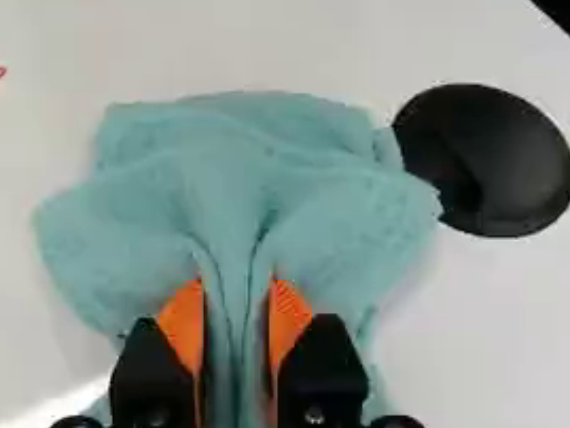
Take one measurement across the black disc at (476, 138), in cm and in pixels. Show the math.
Physical span ≈ 9.0 cm
Opposite edges: (440, 84), (539, 232)
Span in pixels = √((539 - 440)² + (232 - 84)²) = 178 px
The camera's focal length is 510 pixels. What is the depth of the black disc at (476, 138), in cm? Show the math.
Distance from the camera = focal length × physical span / span in pixels = 510 × 9.0 / 178 = 25.8 cm
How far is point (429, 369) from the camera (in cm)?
20.5
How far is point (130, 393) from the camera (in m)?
0.124
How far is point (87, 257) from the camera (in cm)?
21.2
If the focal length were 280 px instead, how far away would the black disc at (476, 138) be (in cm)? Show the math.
Distance from the camera = focal length × physical span / span in pixels = 280 × 9.0 / 178 = 14.2 cm
